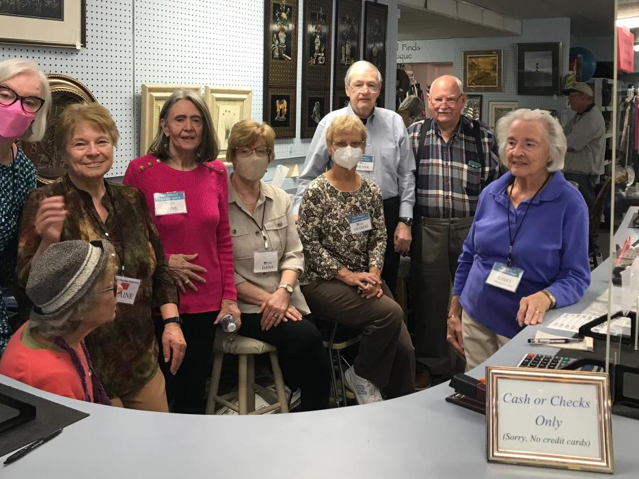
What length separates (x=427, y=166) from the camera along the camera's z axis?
4201 millimetres

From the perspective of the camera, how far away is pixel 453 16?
9.15 metres

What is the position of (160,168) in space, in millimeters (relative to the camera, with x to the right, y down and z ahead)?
(-683, -306, 2981)

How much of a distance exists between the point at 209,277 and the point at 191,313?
0.18 meters

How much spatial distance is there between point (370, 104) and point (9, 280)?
2.44m

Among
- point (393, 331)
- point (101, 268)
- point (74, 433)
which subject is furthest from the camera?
point (393, 331)

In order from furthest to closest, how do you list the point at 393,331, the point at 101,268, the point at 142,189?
the point at 393,331
the point at 142,189
the point at 101,268

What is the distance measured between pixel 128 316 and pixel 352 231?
1430mm

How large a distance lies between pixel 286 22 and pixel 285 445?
3.54 metres

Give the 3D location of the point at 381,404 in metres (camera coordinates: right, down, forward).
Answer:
(0.16, 0.43, 1.81)

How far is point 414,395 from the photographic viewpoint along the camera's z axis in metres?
1.87

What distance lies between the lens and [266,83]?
4.45m

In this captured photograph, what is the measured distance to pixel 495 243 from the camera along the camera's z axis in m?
2.70

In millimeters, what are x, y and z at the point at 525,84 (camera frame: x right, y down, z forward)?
(3271, -2459, 10977)

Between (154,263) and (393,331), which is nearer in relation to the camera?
(154,263)

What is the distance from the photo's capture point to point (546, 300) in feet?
8.45

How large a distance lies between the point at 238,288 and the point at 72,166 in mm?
1007

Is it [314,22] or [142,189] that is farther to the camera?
[314,22]

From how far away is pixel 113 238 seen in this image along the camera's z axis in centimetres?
250

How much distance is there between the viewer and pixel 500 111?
11234 millimetres

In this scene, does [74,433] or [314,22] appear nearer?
[74,433]

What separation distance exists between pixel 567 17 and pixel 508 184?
9238mm

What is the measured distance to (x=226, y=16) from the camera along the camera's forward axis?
158 inches
